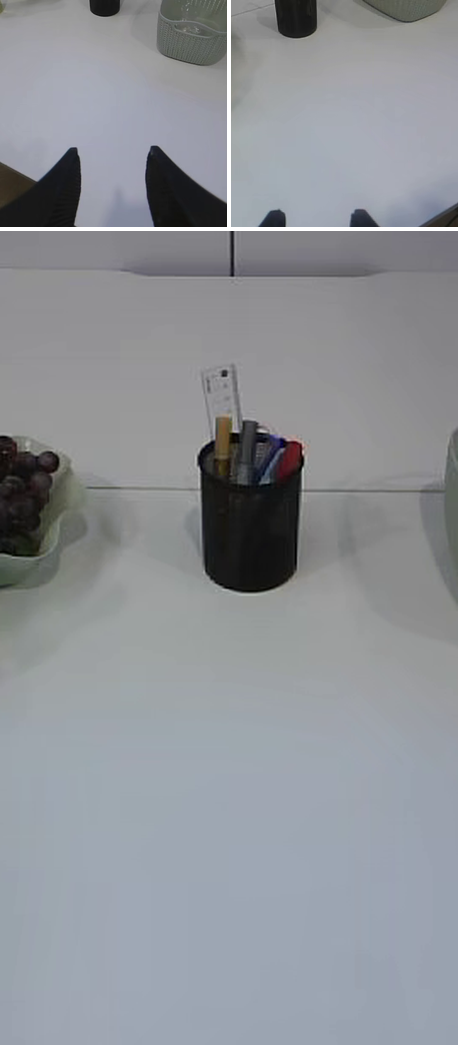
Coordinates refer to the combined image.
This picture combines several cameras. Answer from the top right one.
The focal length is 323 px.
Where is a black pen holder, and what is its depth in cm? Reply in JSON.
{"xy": [295, 16], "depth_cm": 60.6}
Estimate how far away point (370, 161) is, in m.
0.438
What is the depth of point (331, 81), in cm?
55.0
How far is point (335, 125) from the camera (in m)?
0.483
